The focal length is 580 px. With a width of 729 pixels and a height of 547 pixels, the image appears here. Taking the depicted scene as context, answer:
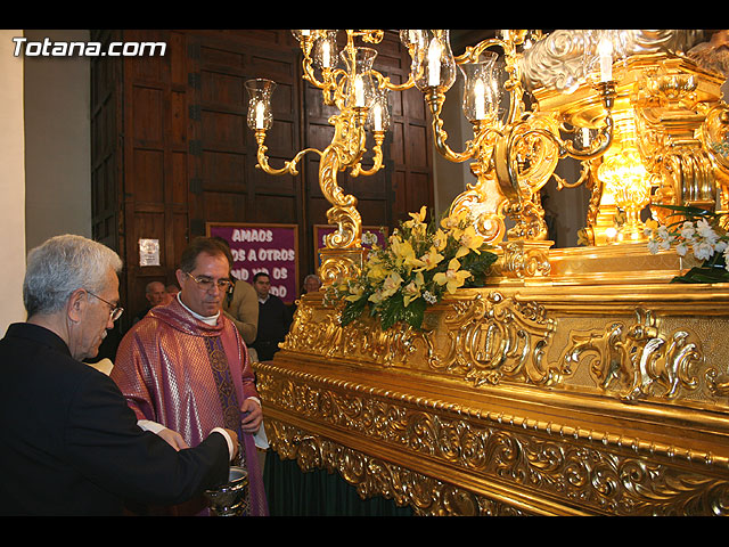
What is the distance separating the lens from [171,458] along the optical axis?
1446mm

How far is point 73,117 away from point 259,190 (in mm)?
2814

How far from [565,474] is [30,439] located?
1.32 meters

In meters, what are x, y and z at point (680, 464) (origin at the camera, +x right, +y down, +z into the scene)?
(0.70, 0.42, 1.29)

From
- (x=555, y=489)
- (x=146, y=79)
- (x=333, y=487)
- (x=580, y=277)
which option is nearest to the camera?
(x=555, y=489)

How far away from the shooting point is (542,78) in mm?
2357

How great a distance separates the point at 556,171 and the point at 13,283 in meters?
4.79

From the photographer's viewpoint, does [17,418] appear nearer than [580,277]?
Yes

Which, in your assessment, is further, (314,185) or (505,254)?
(314,185)

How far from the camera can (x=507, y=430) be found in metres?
1.72

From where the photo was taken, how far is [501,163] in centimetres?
225

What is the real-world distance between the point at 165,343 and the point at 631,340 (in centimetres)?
171

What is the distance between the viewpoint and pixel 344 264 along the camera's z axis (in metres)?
3.04

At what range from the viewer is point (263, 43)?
7805 mm

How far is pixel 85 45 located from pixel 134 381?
688 cm

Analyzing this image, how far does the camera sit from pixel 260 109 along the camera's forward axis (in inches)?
127

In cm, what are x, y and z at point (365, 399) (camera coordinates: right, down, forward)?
(0, 52, 239)

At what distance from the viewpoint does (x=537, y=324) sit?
1.79 meters

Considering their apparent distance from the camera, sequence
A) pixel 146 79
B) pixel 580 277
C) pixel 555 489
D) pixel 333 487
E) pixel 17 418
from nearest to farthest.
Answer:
pixel 17 418, pixel 555 489, pixel 580 277, pixel 333 487, pixel 146 79

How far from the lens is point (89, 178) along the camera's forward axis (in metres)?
8.02

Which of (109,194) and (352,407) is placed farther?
(109,194)

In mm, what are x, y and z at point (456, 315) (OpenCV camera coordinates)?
(335, 152, 2117)

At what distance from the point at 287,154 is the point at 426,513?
21.4 feet
